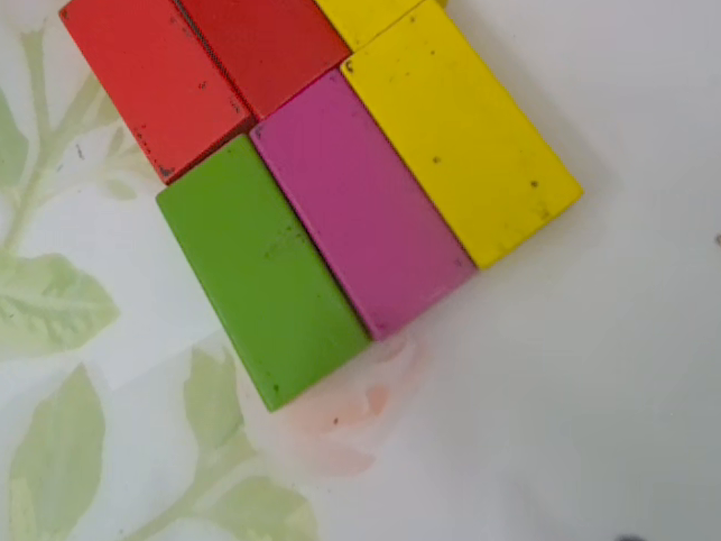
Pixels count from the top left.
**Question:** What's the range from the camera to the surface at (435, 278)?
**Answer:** The camera depth at the surface at (435, 278) is 18.6 centimetres.

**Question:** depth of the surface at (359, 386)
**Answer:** From the viewpoint of this photo, the surface at (359, 386) is 20.2 centimetres away.

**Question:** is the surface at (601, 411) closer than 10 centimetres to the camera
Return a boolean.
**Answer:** False

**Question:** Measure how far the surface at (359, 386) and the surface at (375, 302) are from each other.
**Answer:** In the real scene, the surface at (359, 386) and the surface at (375, 302) are separated by 2.5 centimetres, point to point.

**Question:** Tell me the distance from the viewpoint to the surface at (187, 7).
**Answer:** The estimated depth of the surface at (187, 7) from the camera is 19.9 centimetres.

